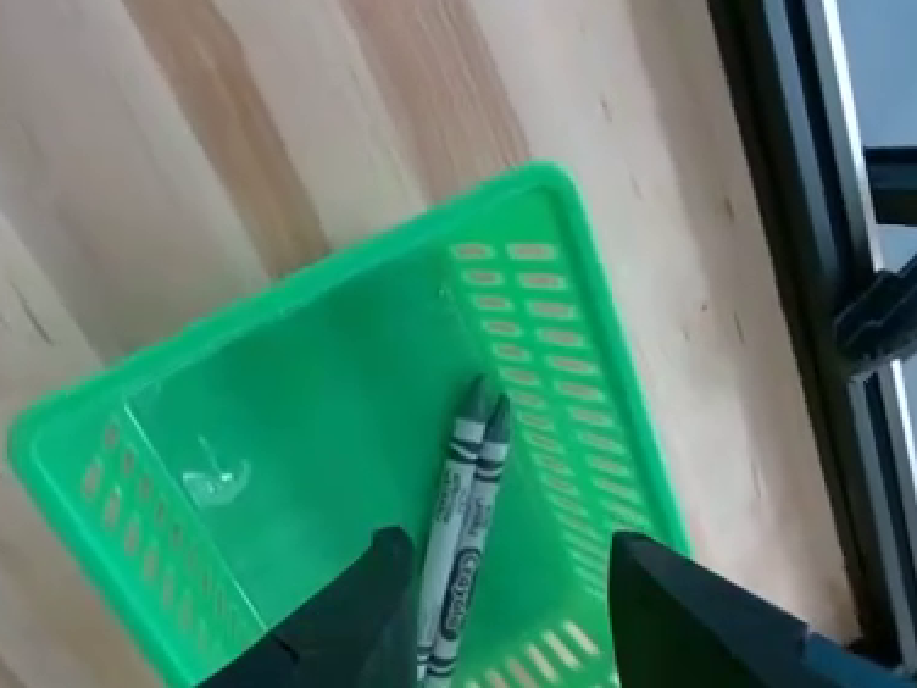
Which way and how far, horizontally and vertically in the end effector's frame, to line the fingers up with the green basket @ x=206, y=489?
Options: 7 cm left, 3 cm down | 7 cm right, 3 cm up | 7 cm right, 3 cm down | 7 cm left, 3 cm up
7 cm left, 3 cm down
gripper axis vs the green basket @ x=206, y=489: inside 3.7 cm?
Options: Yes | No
No
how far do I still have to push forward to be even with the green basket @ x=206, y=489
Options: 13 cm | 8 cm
8 cm
